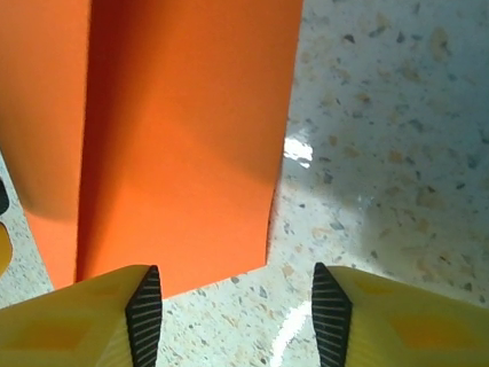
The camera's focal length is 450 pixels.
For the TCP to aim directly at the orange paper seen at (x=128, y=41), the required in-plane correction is 1.2 inches left and 1.4 inches up.
